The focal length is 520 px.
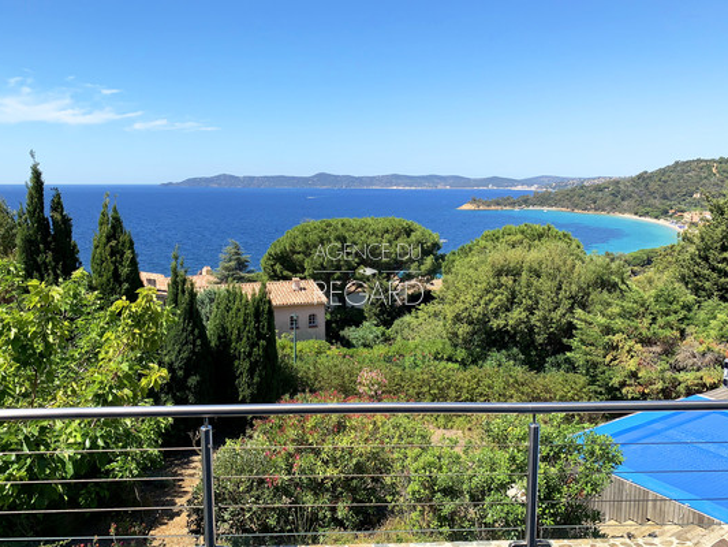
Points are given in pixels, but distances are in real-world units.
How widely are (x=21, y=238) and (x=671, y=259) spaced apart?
25.0m

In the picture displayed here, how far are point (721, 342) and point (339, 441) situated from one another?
11.3m

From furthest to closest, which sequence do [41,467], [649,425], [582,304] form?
[582,304] → [649,425] → [41,467]

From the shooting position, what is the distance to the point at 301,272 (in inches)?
1243

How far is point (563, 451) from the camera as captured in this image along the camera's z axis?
4.81 m

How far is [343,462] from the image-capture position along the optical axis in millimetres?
6108

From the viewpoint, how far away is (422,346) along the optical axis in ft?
60.8

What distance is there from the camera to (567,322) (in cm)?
1769

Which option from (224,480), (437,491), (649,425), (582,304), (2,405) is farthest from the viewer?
(582,304)

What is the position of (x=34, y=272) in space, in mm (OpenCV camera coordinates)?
(-7562, -14, 12024)

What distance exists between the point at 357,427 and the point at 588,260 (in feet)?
48.5

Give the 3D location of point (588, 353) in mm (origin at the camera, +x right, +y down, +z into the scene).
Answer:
(6224, 2222, 14396)

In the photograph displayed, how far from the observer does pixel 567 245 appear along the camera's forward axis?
75.4 feet

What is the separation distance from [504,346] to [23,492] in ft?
54.2

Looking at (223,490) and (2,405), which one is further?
(223,490)

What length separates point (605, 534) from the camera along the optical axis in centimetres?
490

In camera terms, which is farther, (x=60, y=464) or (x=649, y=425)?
(x=649, y=425)

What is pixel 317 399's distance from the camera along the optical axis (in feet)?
32.4

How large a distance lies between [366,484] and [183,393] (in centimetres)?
593

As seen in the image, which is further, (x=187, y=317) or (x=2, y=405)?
(x=187, y=317)

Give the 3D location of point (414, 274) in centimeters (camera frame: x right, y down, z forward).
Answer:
(322, 5, 3310)

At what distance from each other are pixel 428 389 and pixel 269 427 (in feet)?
21.2

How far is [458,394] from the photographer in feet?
43.7
